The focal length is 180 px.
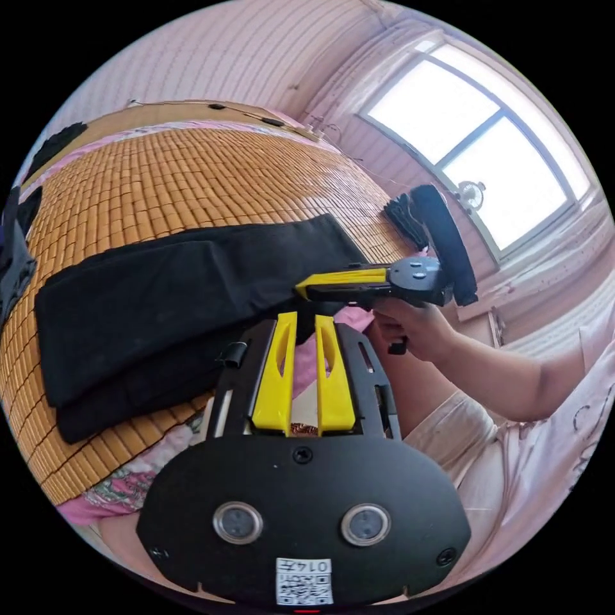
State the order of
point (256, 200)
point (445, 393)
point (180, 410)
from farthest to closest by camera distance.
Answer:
point (256, 200) > point (445, 393) > point (180, 410)

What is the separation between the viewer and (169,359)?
15.2cm

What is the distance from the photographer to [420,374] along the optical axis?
28.7 cm

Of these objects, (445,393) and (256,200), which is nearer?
(445,393)

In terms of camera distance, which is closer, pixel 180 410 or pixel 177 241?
pixel 180 410

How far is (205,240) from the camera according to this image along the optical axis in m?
0.22

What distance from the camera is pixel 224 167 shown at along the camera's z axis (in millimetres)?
359

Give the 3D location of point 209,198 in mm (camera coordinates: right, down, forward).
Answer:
(-207, -238, 293)

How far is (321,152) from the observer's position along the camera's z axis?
0.82 m

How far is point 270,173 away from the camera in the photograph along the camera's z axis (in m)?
0.45

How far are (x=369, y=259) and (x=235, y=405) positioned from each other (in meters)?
0.49

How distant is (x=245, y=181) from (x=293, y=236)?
0.24 m

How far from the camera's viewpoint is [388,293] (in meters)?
0.17

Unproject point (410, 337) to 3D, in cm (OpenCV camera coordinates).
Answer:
(12.0, 2.8, 19.4)

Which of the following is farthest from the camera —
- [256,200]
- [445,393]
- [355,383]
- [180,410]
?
[256,200]

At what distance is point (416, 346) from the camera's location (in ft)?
0.65

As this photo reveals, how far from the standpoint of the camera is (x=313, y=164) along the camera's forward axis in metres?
0.64

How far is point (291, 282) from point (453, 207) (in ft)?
6.05

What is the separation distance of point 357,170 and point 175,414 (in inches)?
58.37

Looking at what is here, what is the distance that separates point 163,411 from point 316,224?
1.373ft

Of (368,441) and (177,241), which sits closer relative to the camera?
(368,441)

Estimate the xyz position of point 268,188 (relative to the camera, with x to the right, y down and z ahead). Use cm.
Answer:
(-10.9, -33.5, 40.6)

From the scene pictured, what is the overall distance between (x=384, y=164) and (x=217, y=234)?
195.7cm
